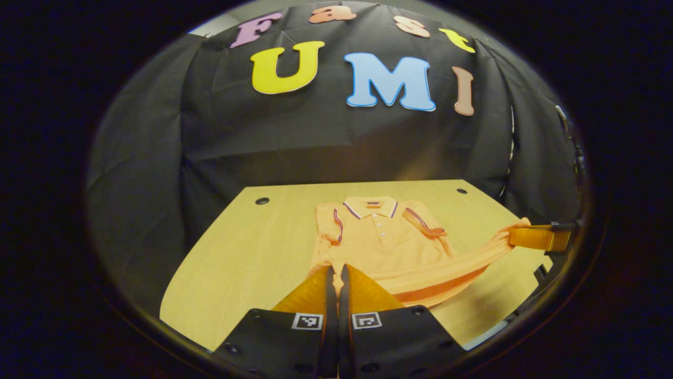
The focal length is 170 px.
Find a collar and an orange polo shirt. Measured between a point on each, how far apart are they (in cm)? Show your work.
Collar: at (363, 207), depth ≈ 54.0 cm
Orange polo shirt: at (381, 235), depth ≈ 42.0 cm
Offset in the image plane ≈ 8.1 cm
Depth offset = 54.0 - 42.0 = 12.0 cm
Straight-line distance = √(offset in the image plane² + depth offset²) = √(8.1² + 12.0²) = 14.5 cm
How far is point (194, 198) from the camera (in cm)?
75.7
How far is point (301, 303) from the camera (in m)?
0.080
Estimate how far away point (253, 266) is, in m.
0.318
